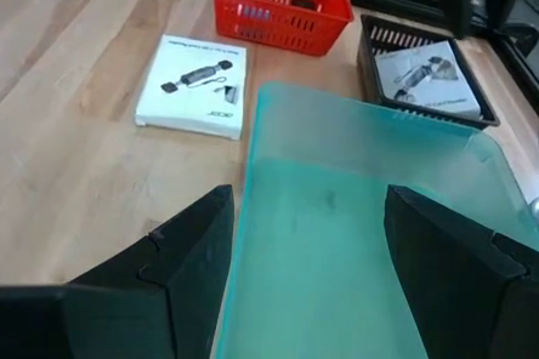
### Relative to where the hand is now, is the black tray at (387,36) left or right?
right

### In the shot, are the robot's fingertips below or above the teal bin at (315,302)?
above

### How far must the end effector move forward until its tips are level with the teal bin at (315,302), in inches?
roughly 3.8 in

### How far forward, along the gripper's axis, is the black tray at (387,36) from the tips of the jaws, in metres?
roughly 0.363 m

